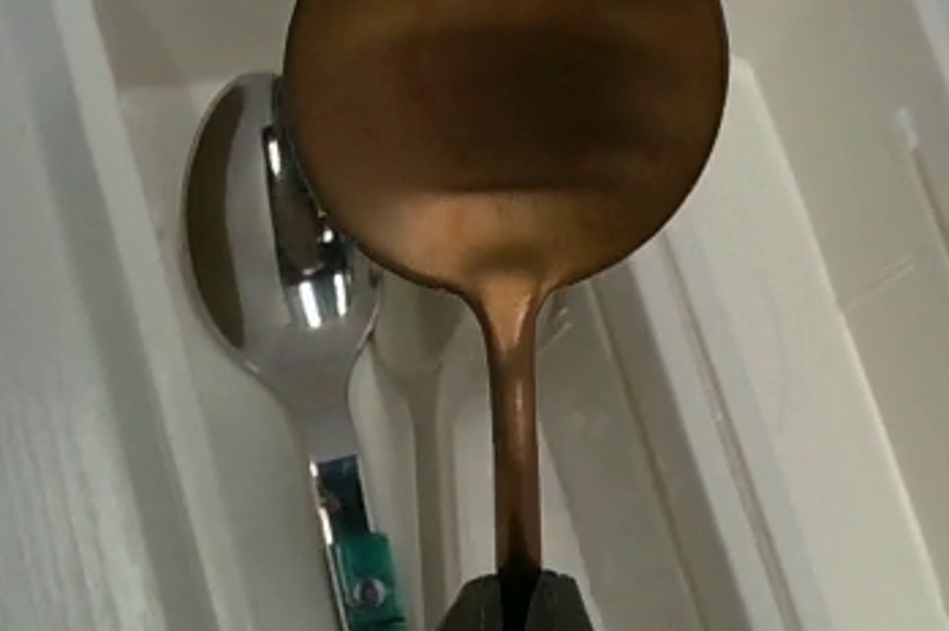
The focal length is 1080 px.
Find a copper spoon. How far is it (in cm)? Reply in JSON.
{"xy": [504, 47], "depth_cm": 12.6}
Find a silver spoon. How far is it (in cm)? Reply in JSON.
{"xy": [273, 251], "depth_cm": 21.8}
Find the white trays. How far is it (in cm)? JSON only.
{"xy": [96, 129], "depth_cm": 17.5}
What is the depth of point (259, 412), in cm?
23.0
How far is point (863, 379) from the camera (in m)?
0.291
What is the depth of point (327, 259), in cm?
22.4
